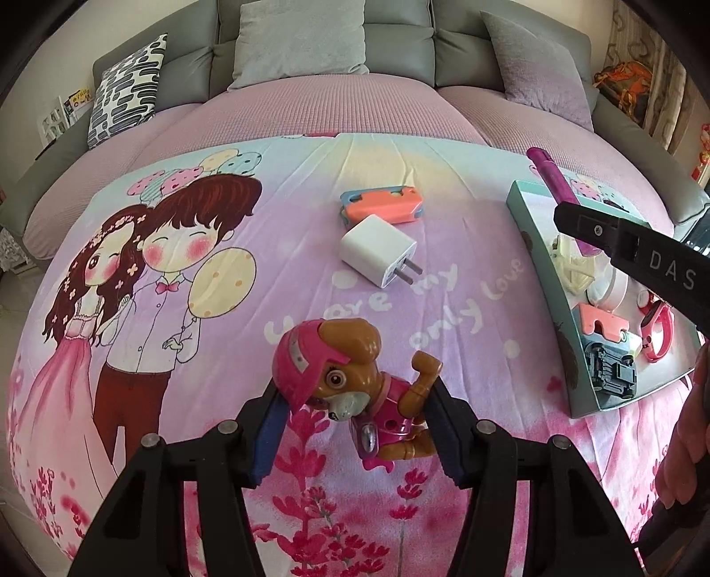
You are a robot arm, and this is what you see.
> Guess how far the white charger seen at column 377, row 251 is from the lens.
Its depth is about 18.5 cm.
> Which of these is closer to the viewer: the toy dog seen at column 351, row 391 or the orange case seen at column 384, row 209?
It's the toy dog.
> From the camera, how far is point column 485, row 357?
About 16.7 cm from the camera.
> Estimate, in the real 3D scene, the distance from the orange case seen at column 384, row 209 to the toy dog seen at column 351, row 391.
The distance is about 16.6 cm.
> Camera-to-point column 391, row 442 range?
Its depth is about 10.1 cm.
